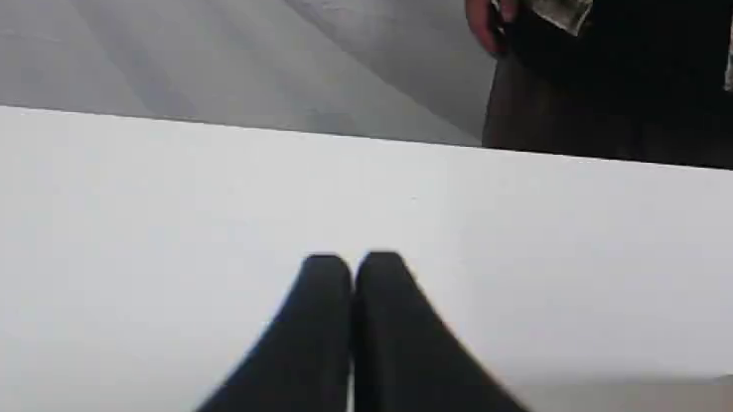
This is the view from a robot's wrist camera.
Tell me how far into the scene point [713, 185] sits, measured from the camera. [cm] -> 69.0
In this image, is point [87, 348] over 110 cm away from the camera? -> no
Range to point [304, 178] in cm? -> 65.2
